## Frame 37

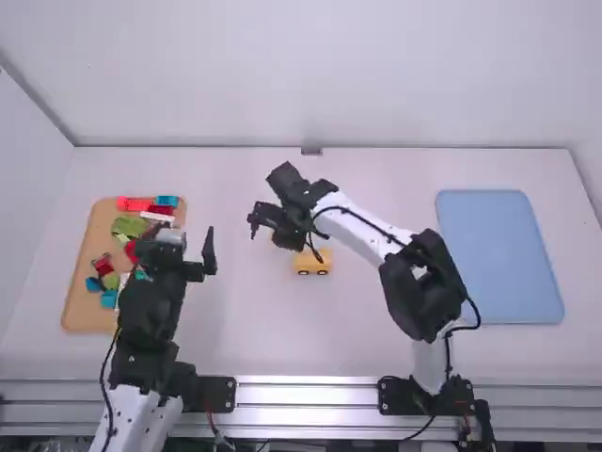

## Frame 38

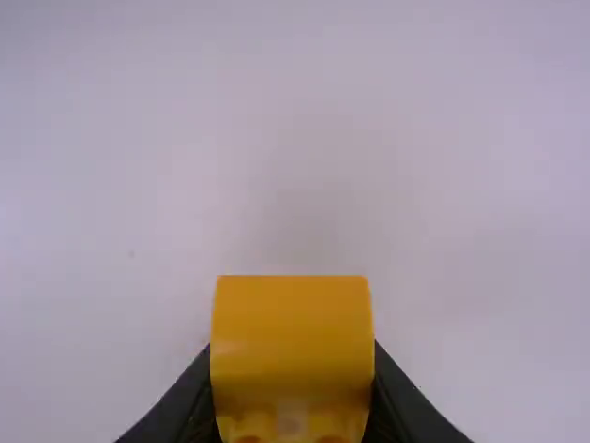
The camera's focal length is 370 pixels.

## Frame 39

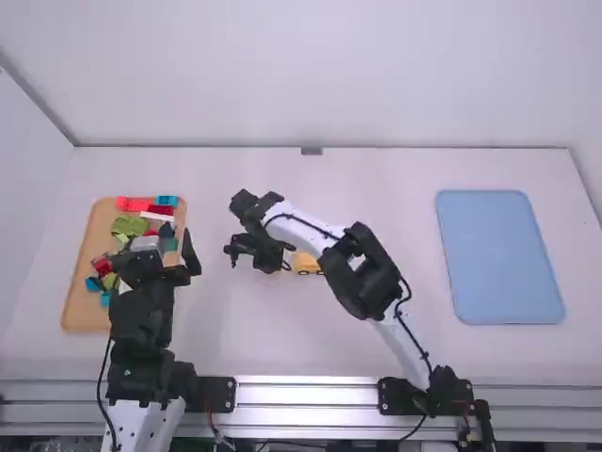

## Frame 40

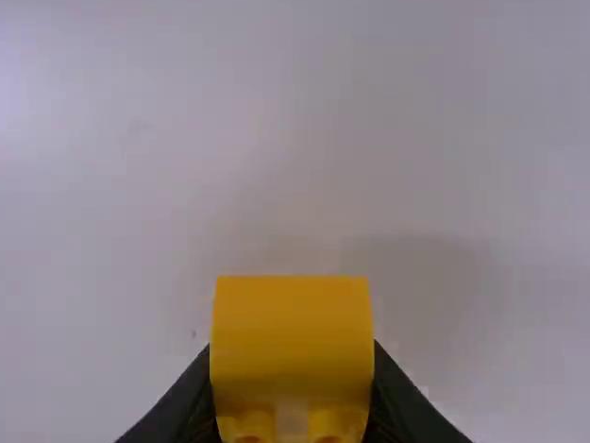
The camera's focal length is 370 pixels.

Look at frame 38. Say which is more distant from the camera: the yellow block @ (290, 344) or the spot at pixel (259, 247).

the spot at pixel (259, 247)

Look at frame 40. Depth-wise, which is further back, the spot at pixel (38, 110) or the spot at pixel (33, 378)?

the spot at pixel (33, 378)

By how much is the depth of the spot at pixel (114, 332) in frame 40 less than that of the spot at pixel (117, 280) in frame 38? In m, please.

0.070 m

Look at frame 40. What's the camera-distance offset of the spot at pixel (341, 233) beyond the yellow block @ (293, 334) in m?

0.032 m

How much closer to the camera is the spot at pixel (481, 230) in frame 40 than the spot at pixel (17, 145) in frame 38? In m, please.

0.086 m

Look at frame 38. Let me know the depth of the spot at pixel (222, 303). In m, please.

0.078 m

